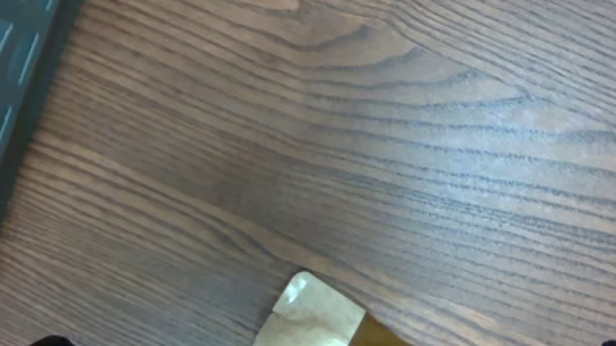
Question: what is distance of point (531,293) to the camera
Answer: roughly 27.3 cm

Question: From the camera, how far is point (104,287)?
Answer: roughly 29.0 cm

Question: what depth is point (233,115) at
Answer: roughly 28.1 cm

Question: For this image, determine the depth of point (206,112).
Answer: roughly 28.2 cm

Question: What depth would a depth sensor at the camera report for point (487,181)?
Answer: roughly 27.3 cm

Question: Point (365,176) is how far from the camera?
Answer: roughly 27.7 cm

